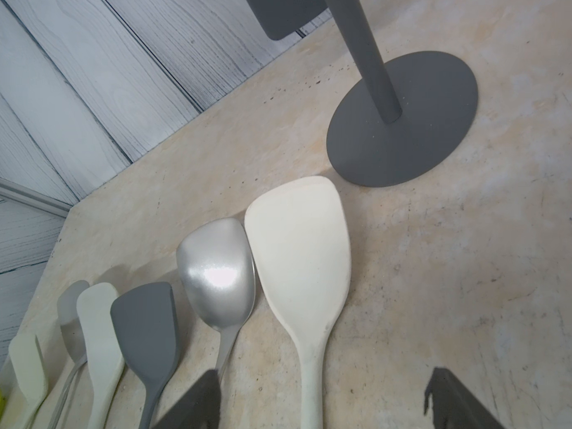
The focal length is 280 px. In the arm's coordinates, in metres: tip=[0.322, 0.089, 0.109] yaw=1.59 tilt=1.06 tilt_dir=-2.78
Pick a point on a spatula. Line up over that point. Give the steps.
Spatula: at (295, 223)
Going straight down, the gripper lands at: (410, 378)
Offset right in the image ≈ -0.063 m
Offset up in the image ≈ 0.095 m
Image right, in the arm's axes = (cos(yaw), sin(yaw)) = (cos(1.59), sin(1.59)) = (-0.019, 1.000)
Image up, in the arm's axes = (-sin(yaw), cos(yaw)) = (-1.000, -0.019)
Move = offset right × image right + offset up × image up = -0.063 × (-0.019, 1.000) + 0.095 × (-1.000, -0.019) = (-0.094, -0.065) m
Goal = tip + move = (0.322, 0.089) + (-0.094, -0.065) = (0.228, 0.024) m
Length of the move = √((-0.094)² + (-0.065)²) = 0.114 m
Already lined up (within 0.02 m)? 0.114 ≥ 0.02, so no
